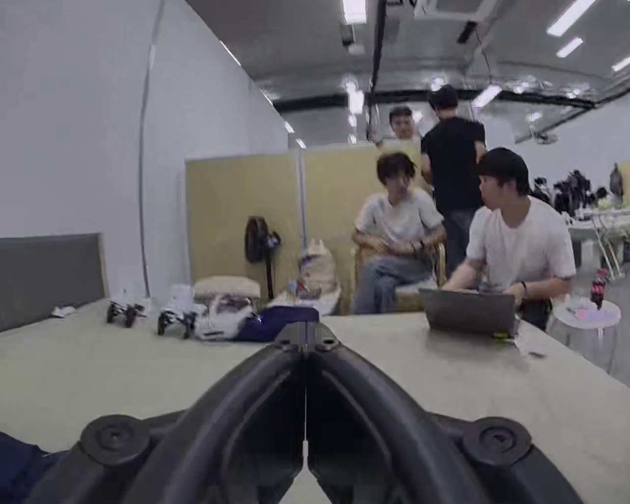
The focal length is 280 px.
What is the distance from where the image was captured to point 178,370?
711 millimetres

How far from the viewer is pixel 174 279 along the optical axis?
82.72 inches

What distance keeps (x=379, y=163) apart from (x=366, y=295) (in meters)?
0.759

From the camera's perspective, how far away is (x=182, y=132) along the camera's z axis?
84.72 inches

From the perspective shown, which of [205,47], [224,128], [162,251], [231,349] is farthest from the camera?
[224,128]

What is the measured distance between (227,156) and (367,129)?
567.1 centimetres

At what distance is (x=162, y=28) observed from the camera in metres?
1.577

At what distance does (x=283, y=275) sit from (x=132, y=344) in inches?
55.46

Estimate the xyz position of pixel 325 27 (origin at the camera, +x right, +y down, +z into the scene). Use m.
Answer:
(0.282, -4.945, 4.816)

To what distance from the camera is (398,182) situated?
4.985ft

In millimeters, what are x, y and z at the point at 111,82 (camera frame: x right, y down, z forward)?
(-1320, -1030, 1230)

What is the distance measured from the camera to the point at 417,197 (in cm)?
158.8

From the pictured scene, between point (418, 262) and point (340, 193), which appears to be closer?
point (418, 262)

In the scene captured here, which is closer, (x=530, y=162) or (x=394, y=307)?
(x=394, y=307)

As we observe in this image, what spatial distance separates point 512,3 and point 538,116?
15.712ft

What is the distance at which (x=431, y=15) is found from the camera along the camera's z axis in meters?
2.459

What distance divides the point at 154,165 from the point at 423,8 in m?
3.515

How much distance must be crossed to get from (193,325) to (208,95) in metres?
2.602

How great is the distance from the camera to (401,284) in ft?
5.020

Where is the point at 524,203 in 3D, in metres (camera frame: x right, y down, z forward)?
(0.876, -0.161, 0.940)

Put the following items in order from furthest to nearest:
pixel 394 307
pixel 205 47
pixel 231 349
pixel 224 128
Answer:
pixel 224 128 → pixel 205 47 → pixel 394 307 → pixel 231 349

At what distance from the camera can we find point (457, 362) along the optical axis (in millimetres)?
690

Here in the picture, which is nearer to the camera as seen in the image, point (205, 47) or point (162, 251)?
point (162, 251)
